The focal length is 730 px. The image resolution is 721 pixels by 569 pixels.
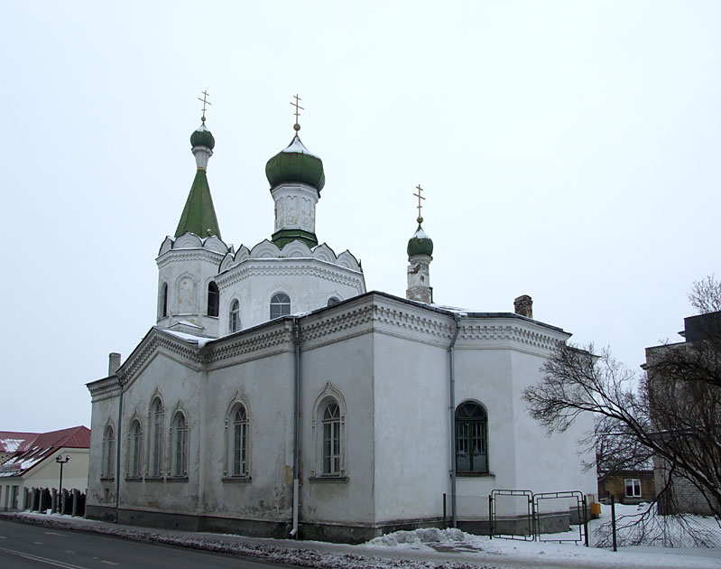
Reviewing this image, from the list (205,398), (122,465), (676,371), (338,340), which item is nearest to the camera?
(676,371)

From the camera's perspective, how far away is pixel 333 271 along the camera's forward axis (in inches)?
902

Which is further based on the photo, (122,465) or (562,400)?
(122,465)

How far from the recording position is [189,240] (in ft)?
89.4

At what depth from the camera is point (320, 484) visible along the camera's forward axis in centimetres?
1686

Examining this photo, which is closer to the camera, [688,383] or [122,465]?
[688,383]

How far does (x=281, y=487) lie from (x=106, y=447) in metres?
12.3

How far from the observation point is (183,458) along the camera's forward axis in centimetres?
2173

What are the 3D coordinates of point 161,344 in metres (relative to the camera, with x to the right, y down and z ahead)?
(-6.38, 1.92, 23.42)

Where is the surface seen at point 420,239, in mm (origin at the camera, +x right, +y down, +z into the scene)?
(2028, -1499, 24594)

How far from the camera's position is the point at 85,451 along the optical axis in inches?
1630

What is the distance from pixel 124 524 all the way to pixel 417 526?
12352 mm

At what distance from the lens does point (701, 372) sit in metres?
12.9

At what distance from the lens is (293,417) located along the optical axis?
18.0 m

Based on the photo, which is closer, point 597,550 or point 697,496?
point 597,550

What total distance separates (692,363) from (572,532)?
258 inches

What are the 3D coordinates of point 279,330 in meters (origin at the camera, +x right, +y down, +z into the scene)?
(-2.06, 1.15, 18.56)

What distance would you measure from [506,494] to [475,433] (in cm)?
158

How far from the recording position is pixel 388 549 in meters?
14.5

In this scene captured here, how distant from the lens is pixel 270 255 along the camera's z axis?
22.8 meters

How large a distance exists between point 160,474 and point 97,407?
7092 millimetres

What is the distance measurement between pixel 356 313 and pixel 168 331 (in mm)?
8722

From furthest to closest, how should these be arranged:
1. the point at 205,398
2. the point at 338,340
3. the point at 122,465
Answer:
1. the point at 122,465
2. the point at 205,398
3. the point at 338,340
